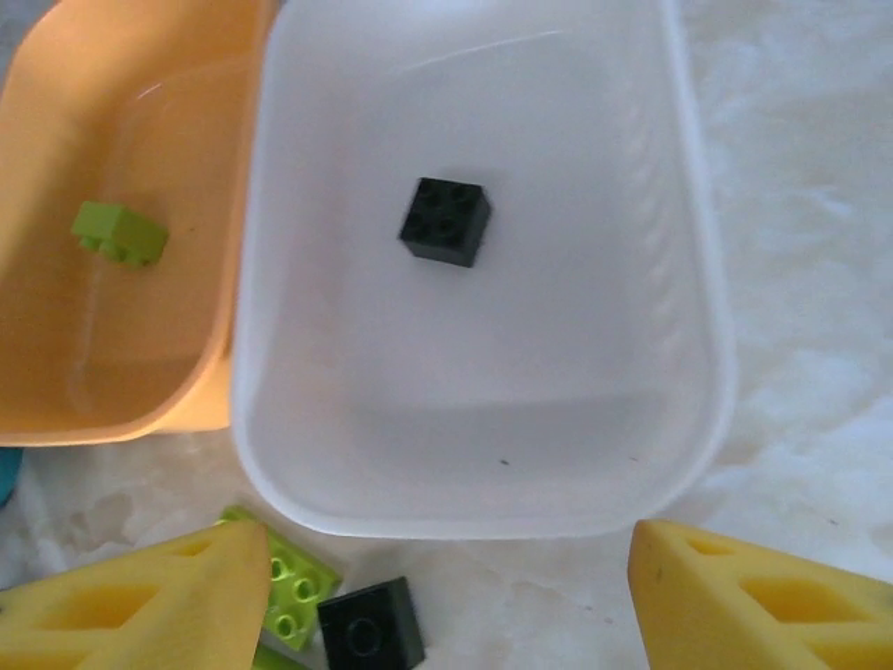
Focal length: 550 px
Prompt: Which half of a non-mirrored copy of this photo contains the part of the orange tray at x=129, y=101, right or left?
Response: Left.

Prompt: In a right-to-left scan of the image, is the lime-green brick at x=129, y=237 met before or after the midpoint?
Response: After.

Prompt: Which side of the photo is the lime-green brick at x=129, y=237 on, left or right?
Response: Left.

